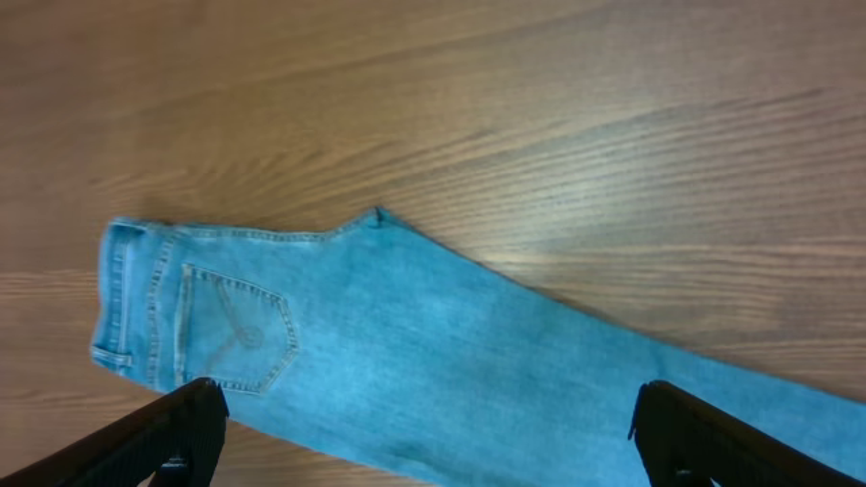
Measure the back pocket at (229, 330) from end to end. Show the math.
Physical size ~ 13.9 cm
Opposite edges: (178, 322), (297, 341)
Apparent size = sqrt((297 - 178)**2 + (341 - 322)**2) = 121 px
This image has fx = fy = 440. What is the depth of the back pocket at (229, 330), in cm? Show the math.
Depth = focal length * physical size / apparent size = 440 * 13.9 / 121 = 50.5 cm
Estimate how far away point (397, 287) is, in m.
0.443
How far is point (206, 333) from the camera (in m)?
0.492
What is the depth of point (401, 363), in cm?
44.4
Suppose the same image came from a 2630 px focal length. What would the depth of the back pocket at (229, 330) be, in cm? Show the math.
Depth = focal length * physical size / apparent size = 2630 * 13.9 / 121 = 302.1 cm
